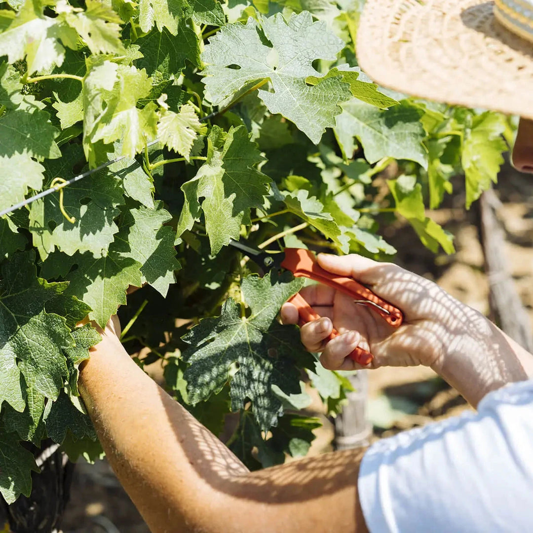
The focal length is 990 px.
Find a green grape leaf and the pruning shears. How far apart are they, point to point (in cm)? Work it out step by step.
Green grape leaf: at (247, 350), depth ~ 90.9 cm
Pruning shears: at (319, 274), depth ~ 95.2 cm
Offset in the image plane ~ 9.6 cm
Depth offset = 95.2 - 90.9 = 4.3 cm
Straight-line distance = sqrt(offset in the image plane**2 + depth offset**2) = sqrt(9.6**2 + 4.3**2) = 10.5 cm
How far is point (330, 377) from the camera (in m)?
1.09
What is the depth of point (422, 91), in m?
0.74
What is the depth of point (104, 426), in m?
0.82
